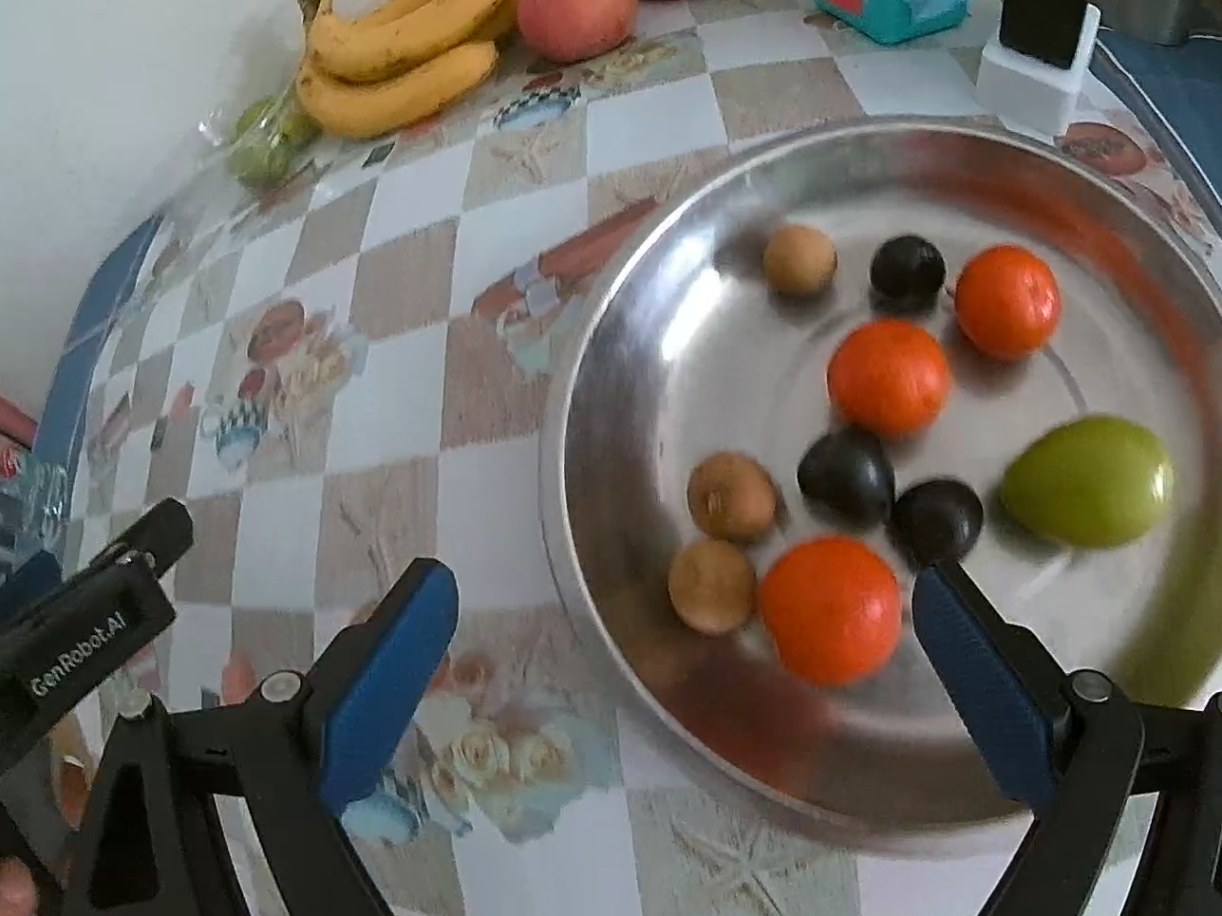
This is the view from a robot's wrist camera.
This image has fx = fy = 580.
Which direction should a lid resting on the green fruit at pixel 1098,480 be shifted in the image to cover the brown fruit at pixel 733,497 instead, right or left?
Left

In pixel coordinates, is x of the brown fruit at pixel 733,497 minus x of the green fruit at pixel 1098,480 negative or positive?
Negative

